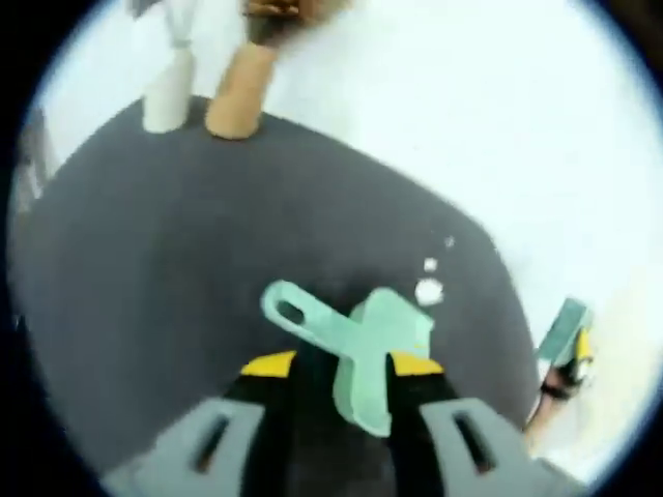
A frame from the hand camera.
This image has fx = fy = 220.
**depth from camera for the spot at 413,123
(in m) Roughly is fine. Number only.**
0.41

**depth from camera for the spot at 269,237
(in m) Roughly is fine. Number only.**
0.20

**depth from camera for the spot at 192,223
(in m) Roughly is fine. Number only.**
0.16

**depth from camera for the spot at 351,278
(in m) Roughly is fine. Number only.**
0.23

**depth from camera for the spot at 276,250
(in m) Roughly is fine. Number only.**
0.20

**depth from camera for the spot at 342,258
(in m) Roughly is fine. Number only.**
0.24

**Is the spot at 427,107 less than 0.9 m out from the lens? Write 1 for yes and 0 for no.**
1

